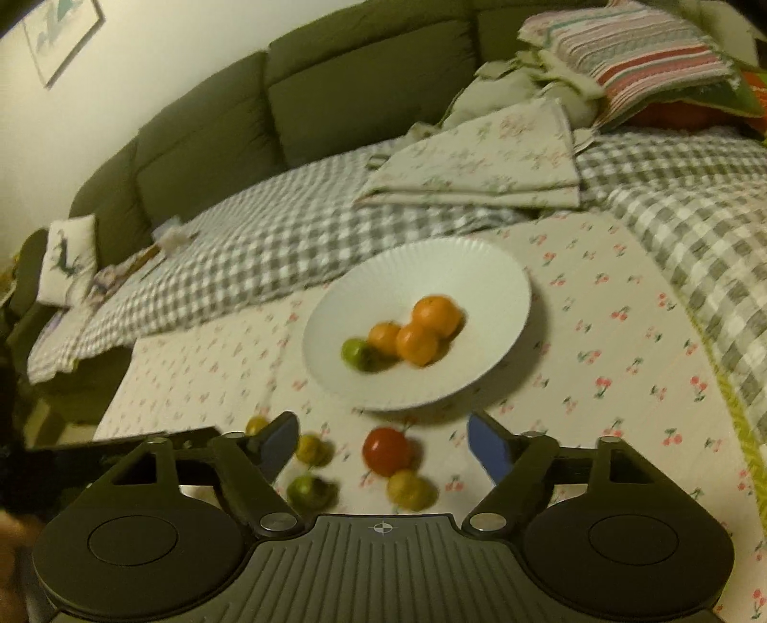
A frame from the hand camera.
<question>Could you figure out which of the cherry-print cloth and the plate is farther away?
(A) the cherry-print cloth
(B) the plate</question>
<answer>(B) the plate</answer>
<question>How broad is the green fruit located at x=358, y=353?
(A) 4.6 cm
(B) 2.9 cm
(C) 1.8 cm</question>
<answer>(B) 2.9 cm</answer>
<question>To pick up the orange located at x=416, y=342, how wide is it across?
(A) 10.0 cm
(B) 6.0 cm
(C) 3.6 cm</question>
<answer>(C) 3.6 cm</answer>
